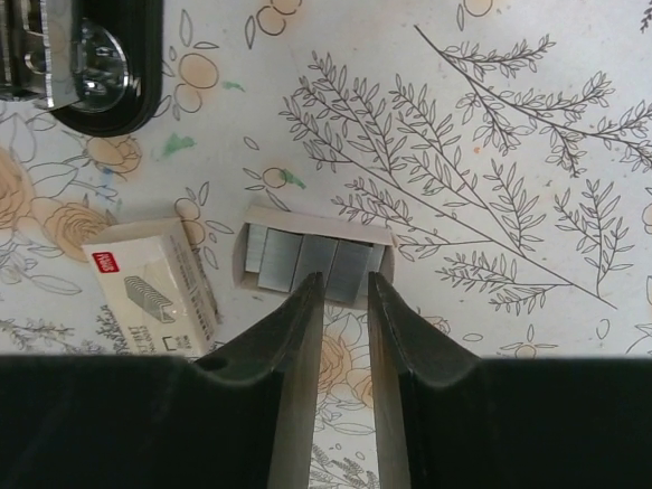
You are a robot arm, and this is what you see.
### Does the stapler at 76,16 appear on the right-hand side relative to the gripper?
no

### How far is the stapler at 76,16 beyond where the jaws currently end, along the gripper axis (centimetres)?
about 3.4 cm

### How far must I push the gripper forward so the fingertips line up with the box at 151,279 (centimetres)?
about 0.5 cm

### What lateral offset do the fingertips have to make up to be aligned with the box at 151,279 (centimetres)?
left by 7.0 cm

